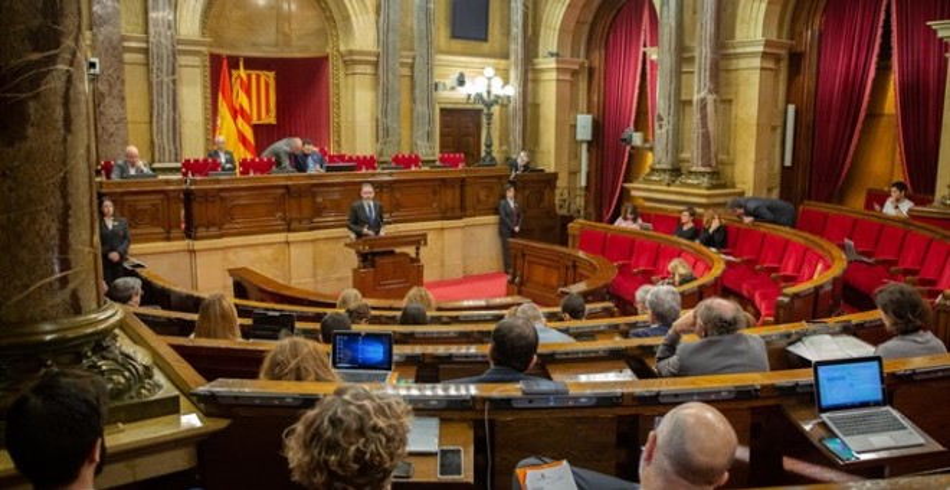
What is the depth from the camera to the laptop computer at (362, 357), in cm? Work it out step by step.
Edges: (330, 356), (393, 356)
Physical size across the line of sight ≈ 25.4 cm
Apparent size = 393 - 330 = 63 px
Focal length ≈ 890 px
Distance from the camera = focal length × physical size / apparent size = 890 × 25.4 / 63 = 358.8 cm
